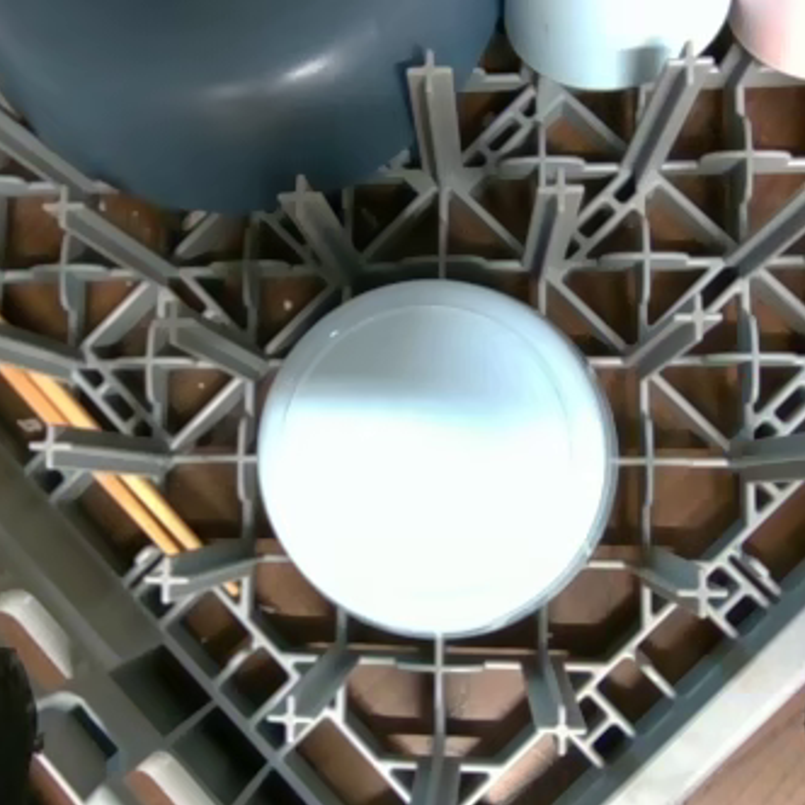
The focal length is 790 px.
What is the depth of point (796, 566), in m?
0.290
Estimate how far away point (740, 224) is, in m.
0.289
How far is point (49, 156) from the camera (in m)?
0.273
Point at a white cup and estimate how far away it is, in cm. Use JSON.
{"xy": [597, 42], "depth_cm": 24.8}
